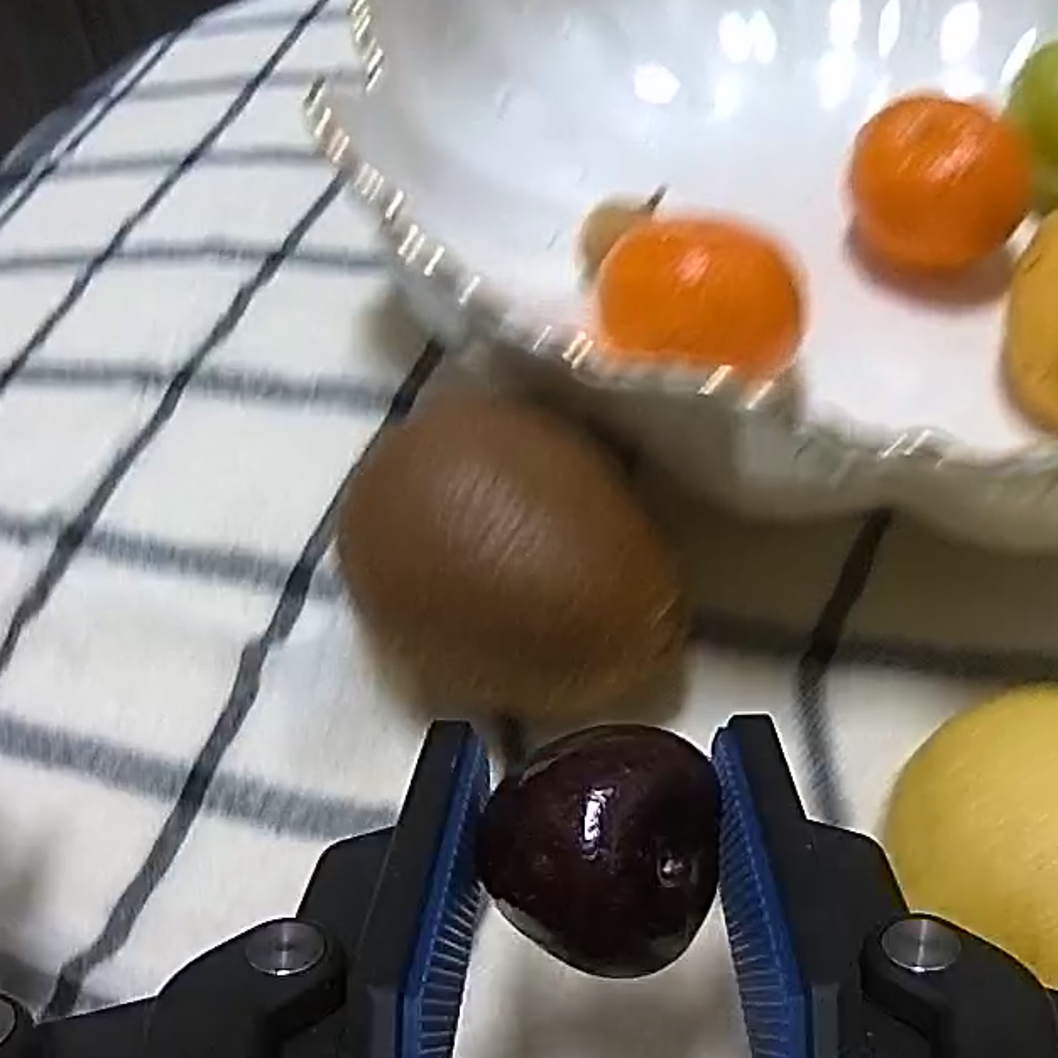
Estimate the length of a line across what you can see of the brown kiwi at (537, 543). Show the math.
Real size ≈ 5.1 cm
Opposite edges: (380, 651), (624, 484)
Size in pixels = √((624 − 380)² + (651 − 484)²) = 296 px
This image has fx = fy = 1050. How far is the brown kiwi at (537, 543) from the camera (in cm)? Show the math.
Depth = focal length × real size ÷ size in pixels = 1050 × 5.1 ÷ 296 = 18.1 cm
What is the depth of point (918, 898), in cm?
13.3
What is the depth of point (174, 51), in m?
0.388
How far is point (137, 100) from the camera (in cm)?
36.1
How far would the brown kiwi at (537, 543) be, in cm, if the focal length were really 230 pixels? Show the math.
Depth = focal length × real size ÷ size in pixels = 230 × 5.1 ÷ 296 = 4.0 cm
